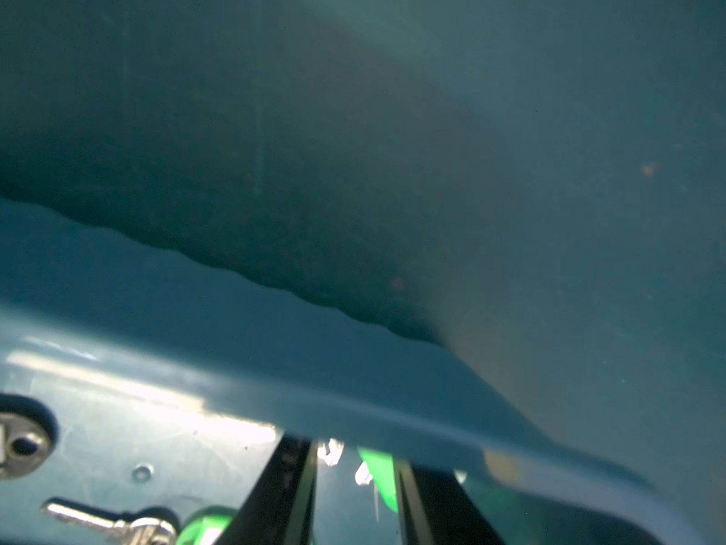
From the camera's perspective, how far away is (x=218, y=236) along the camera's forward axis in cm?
9.1

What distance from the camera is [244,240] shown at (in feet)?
0.306

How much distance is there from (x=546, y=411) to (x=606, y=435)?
3.8 cm

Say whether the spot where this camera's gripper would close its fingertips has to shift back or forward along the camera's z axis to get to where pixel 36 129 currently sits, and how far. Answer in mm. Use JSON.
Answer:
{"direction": "back", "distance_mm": 21}

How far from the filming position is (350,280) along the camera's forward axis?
10.4cm

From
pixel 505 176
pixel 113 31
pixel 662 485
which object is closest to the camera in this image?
pixel 113 31

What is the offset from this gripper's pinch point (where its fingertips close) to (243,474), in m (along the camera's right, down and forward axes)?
(-0.043, 0.019, 0.013)

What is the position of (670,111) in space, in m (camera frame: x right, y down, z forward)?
(0.115, -0.056, 0.118)

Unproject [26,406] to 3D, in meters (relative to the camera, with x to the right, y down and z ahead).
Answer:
(-0.098, 0.036, 0.085)

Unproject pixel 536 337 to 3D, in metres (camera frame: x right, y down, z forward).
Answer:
(0.069, 0.024, 0.127)

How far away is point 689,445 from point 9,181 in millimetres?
290

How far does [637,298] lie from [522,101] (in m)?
0.094

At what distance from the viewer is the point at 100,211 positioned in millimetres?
83

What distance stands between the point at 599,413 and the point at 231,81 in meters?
0.189

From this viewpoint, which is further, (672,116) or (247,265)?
(672,116)

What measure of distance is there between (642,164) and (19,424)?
0.223m

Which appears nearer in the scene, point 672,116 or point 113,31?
point 113,31

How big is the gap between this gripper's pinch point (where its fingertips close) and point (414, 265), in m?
0.055

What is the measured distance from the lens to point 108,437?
3.74 inches

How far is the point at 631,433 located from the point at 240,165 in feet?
0.654

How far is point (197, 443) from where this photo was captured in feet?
0.334

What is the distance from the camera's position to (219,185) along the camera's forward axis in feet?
0.290

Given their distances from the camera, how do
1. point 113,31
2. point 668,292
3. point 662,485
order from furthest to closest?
point 662,485, point 668,292, point 113,31

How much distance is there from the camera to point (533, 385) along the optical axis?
0.432 ft

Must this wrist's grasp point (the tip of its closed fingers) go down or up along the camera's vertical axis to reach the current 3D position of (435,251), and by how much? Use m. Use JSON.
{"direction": "up", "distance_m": 0.055}

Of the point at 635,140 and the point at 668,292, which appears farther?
the point at 668,292

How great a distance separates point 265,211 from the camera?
93 mm
